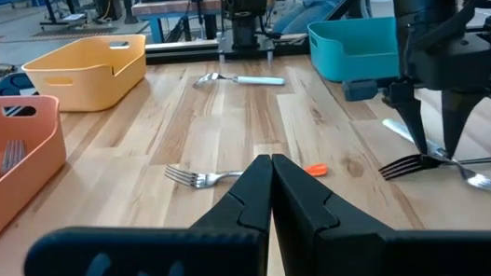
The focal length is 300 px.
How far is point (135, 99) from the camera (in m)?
0.53
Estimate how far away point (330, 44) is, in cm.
50.3
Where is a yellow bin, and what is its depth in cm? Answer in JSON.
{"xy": [88, 73], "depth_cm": 45.5}
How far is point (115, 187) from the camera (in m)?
0.33
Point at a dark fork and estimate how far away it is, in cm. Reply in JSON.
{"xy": [415, 163], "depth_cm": 31.8}
